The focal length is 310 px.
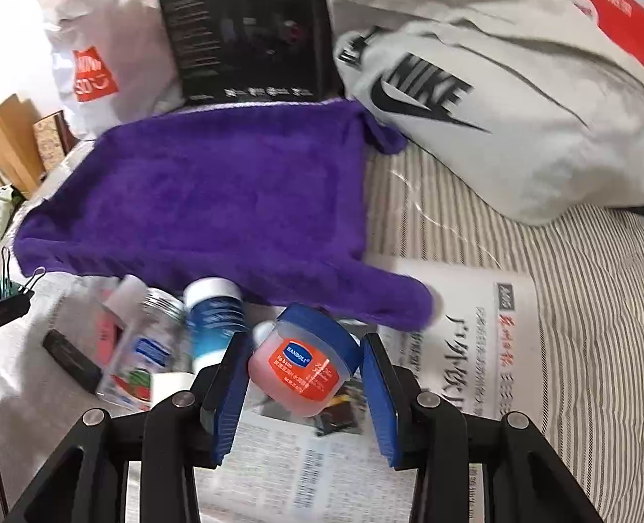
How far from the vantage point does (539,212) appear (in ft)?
0.721

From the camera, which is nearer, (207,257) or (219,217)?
(207,257)

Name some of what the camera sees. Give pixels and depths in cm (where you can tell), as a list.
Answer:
- blue lid (323,328): 11.0 cm
- clip (6,290)

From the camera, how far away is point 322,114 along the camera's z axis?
29.2 cm

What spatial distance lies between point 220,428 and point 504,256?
9.20 inches

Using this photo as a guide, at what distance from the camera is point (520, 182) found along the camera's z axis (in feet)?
0.682

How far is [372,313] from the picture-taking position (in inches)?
7.21

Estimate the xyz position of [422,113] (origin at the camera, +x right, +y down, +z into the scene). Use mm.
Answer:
(95, -138, 255)

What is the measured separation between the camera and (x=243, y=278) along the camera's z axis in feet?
0.595

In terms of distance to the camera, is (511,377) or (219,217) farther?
(219,217)

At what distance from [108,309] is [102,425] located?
148 mm

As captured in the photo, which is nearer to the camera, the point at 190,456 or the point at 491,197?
the point at 190,456

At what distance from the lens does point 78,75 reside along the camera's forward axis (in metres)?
0.274

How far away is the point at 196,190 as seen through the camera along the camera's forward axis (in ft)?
0.889

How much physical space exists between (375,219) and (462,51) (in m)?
0.171

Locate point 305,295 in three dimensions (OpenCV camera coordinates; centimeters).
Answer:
(-1.0, 2.0, 18.5)

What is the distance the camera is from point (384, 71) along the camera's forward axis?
0.267 metres

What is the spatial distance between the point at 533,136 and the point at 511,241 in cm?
9.3
